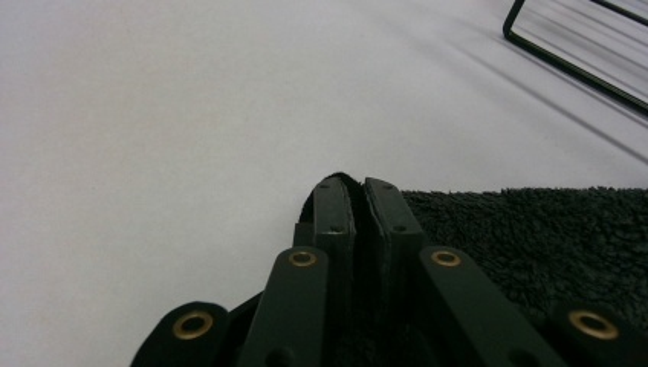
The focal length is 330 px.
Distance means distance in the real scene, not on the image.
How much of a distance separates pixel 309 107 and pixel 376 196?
0.077 metres

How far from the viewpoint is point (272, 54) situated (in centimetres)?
17.2

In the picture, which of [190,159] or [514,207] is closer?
[514,207]

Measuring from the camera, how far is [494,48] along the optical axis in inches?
6.85

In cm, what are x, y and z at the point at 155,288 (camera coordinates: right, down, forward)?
(-5.8, 3.6, 11.4)

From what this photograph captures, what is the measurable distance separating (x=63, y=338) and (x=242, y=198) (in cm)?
7.2

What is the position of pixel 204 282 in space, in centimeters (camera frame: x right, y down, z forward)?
(-4.1, 3.4, 11.5)

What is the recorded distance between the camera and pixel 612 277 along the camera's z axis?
91mm

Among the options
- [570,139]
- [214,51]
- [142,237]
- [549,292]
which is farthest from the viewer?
[214,51]

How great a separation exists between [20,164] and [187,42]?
0.095m

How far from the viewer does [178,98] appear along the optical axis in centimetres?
15.6

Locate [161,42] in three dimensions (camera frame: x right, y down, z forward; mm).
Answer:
(-87, -75, 176)

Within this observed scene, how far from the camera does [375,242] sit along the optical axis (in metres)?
0.082

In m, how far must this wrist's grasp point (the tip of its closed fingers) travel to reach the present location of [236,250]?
0.045

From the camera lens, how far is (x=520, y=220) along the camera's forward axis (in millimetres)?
100

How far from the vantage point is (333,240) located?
7.6 centimetres

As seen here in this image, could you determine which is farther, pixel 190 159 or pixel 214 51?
pixel 214 51

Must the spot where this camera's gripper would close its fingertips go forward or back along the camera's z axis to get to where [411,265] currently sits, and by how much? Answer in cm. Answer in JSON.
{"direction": "back", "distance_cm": 3.8}

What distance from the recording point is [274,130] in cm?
14.7

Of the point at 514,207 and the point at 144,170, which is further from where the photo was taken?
the point at 144,170

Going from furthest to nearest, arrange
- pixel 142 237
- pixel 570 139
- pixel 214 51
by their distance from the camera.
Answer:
1. pixel 214 51
2. pixel 570 139
3. pixel 142 237

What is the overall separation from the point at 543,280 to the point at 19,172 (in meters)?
0.194

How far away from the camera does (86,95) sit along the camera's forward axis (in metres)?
0.157

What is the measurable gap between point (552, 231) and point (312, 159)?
0.285 ft

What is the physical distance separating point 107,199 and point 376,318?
0.368ft

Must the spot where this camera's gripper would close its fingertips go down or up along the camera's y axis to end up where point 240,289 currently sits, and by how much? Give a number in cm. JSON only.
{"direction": "down", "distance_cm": 3.0}

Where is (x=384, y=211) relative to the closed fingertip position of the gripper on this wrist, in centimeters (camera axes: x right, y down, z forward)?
(0.6, 0.1, -2.9)
